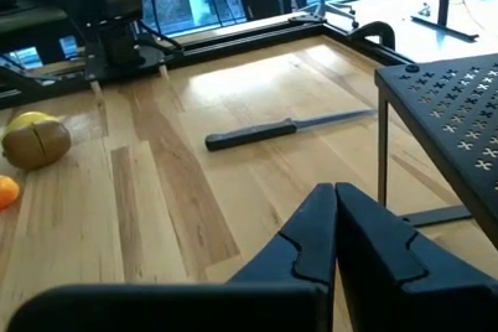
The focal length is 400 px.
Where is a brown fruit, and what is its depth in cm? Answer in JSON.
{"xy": [36, 144], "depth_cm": 44.0}
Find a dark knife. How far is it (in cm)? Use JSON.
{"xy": [259, 133], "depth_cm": 46.7}
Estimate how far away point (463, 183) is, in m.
0.17
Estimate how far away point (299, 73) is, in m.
0.63
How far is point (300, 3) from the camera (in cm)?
356.1
